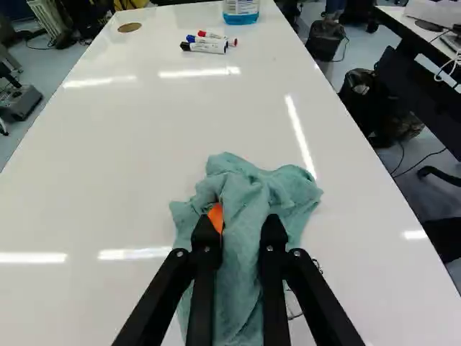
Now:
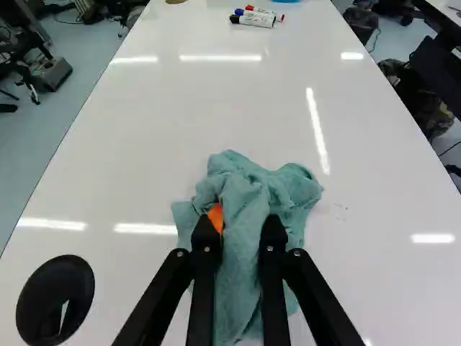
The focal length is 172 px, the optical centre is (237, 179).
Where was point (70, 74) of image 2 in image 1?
[40, 101]
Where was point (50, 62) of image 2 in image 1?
[18, 91]
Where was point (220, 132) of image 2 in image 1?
[156, 184]
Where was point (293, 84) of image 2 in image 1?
[243, 117]
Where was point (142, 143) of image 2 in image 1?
[62, 205]
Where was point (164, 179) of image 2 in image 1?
[81, 255]
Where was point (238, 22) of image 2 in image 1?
[189, 50]
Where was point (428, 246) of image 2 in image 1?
[395, 317]
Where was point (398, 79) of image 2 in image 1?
[367, 88]
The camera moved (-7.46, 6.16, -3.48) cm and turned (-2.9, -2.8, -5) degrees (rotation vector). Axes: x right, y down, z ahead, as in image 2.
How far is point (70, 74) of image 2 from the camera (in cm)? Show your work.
Same point in image 1: (40, 101)
Lens distortion: too large to triangulate
Depth ≈ 171.9 cm
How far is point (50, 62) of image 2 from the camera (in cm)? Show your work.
Same point in image 1: (18, 91)
Lens distortion: too large to triangulate
Depth ≈ 154.2 cm
